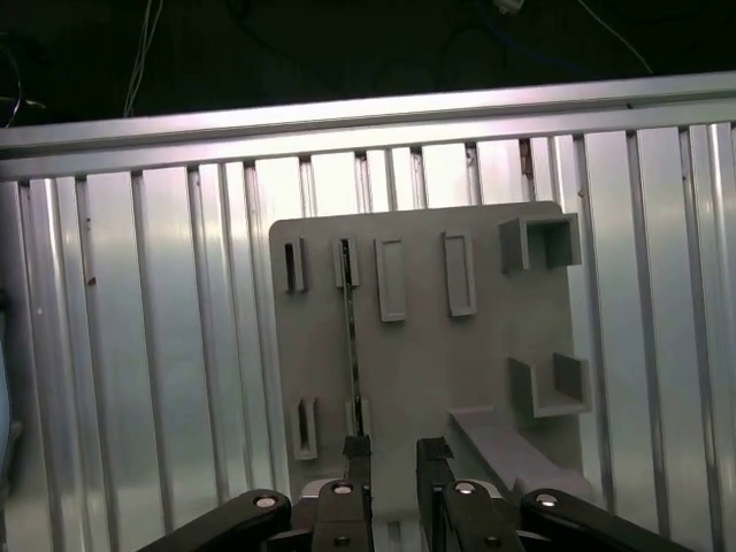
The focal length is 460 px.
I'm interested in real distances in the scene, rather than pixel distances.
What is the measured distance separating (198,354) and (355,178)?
0.169 metres

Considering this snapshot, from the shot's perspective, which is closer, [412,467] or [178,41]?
[412,467]

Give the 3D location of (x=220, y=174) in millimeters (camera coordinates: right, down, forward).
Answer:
(-106, -77, 324)

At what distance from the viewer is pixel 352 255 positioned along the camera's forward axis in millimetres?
295

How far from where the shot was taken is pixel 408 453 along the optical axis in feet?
1.045

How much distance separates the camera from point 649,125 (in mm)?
331

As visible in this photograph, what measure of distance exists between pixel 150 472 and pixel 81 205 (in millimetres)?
198

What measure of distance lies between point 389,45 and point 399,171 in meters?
1.006

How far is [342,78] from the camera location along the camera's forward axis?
46.31 inches

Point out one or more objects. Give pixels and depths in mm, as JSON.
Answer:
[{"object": "ribbed metal bench", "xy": [160, 344], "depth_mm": 322}, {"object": "grey holder plate", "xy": [482, 367], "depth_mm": 320}]

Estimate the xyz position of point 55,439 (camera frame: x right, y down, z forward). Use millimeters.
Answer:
(-221, 112, 318)

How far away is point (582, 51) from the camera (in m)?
1.187

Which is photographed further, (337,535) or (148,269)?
(148,269)

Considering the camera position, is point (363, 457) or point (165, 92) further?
point (165, 92)

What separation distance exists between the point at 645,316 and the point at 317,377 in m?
0.244

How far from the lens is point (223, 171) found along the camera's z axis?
32.5 centimetres

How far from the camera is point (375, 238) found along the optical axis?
308 millimetres

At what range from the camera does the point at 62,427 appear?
12.53 inches
